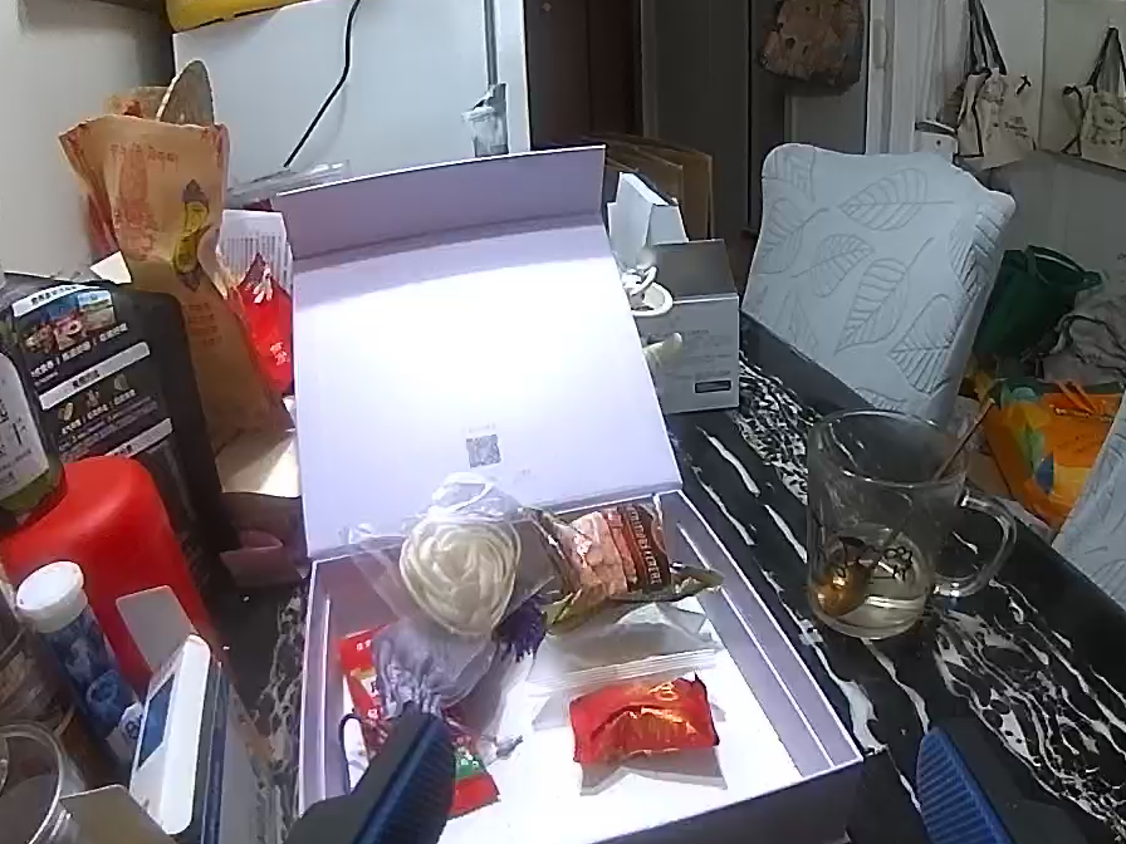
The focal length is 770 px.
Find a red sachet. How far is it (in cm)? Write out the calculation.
Position in the image: (622, 721)
Edge pixels: (572, 730), (710, 709)
Span in the image = sqrt((710 - 572)^2 + (730 - 709)^2) = 140 px
Actual span ≈ 6.5 cm
Distance = focal length * actual span / span in the image = 770 * 6.5 / 140 = 35.8 cm
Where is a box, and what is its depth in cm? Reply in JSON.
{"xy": [714, 290], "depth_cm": 61.9}
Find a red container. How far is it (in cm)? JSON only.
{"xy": [106, 523], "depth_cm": 27.4}
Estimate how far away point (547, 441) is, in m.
0.450
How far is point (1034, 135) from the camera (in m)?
1.987
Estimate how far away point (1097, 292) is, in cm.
189.4
